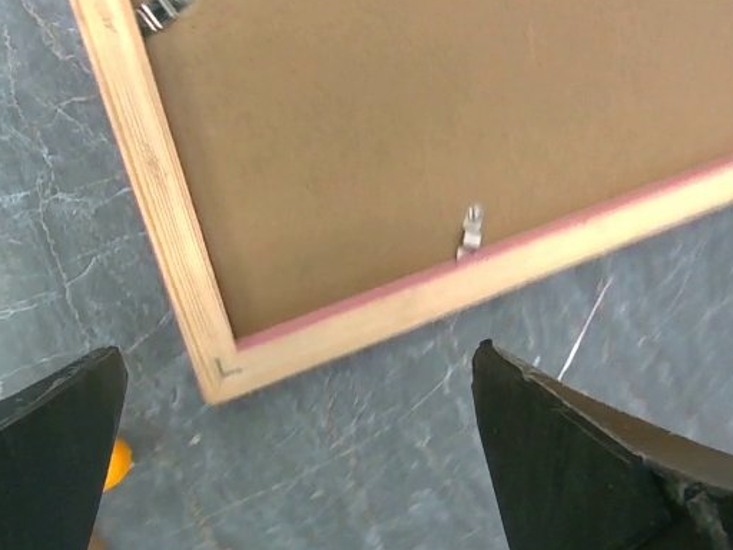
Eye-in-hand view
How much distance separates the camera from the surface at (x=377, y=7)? 8.1 inches
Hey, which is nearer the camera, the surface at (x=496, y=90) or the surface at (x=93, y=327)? the surface at (x=93, y=327)
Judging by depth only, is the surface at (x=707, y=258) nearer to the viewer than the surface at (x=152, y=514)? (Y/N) N
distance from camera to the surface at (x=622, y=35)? 9.9 inches
